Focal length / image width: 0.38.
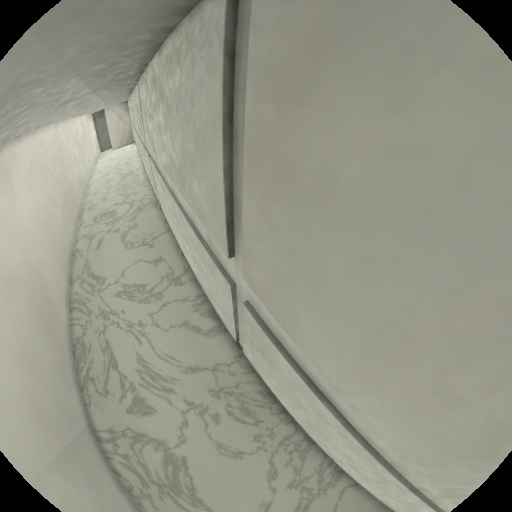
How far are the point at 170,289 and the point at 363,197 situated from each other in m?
0.85

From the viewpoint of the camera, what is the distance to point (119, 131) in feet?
7.48

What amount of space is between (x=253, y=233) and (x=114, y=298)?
885mm

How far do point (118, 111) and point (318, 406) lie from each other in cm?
401.2

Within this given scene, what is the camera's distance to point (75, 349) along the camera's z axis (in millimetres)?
518

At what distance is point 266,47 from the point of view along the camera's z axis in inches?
2.47

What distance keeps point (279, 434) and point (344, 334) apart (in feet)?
2.02

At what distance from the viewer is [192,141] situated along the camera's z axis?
20.8 cm

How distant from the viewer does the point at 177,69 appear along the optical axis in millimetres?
157

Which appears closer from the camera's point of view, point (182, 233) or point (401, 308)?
point (401, 308)

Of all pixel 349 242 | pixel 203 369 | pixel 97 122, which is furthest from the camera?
pixel 97 122

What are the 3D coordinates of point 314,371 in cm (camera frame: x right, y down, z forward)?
(7.3, 14.4, 20.5)

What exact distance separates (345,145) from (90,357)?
0.98 m

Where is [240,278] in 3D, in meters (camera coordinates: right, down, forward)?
(-0.024, 0.034, 0.293)

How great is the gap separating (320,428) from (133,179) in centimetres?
212.5

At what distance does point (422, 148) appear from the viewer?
40 millimetres

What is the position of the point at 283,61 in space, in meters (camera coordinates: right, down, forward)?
(0.014, -0.100, 0.063)

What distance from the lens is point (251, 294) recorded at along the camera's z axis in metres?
0.28

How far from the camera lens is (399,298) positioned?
7.2 centimetres

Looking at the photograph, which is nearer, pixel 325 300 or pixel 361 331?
pixel 361 331

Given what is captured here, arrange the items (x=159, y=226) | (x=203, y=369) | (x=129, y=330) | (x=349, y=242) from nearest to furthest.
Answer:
(x=349, y=242)
(x=203, y=369)
(x=129, y=330)
(x=159, y=226)

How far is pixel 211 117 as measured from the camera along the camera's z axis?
0.477 feet
